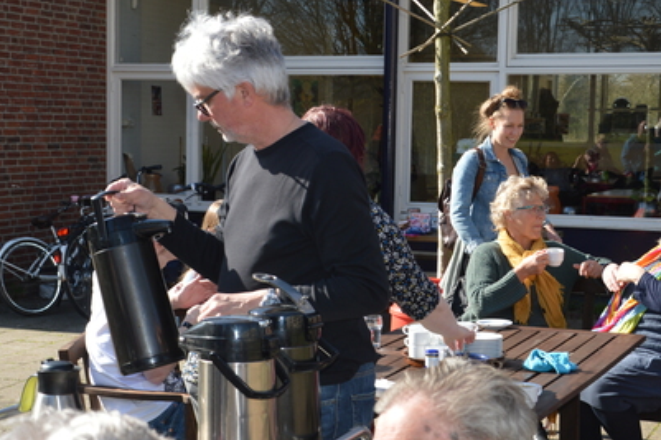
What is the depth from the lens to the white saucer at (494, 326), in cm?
471.3
